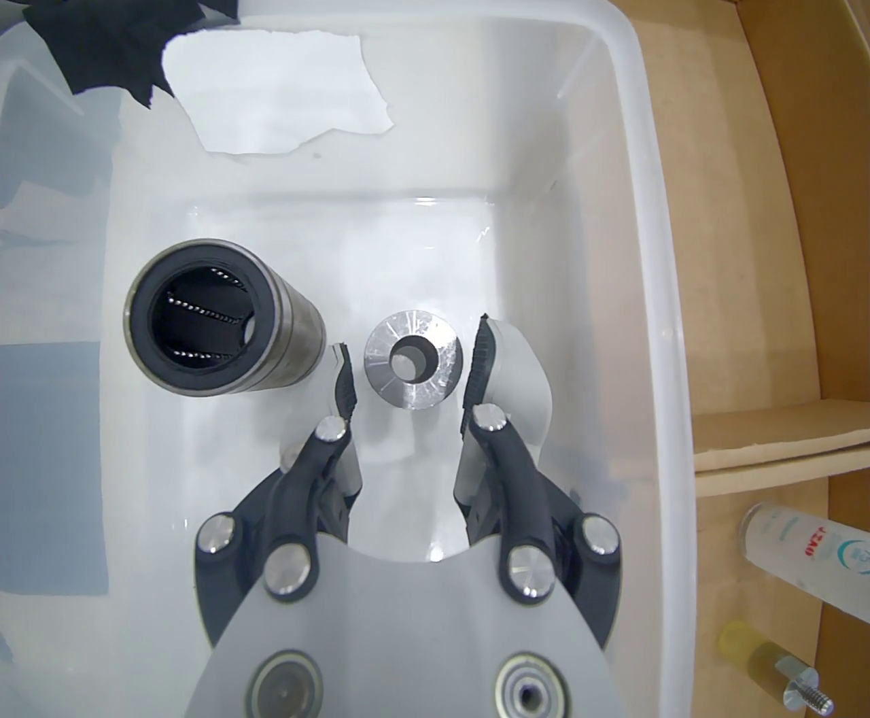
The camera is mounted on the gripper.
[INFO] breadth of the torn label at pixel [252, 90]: 2.8 inches
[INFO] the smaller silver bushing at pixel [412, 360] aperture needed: 1.4 inches
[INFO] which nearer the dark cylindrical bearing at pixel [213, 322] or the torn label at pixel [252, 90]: the torn label
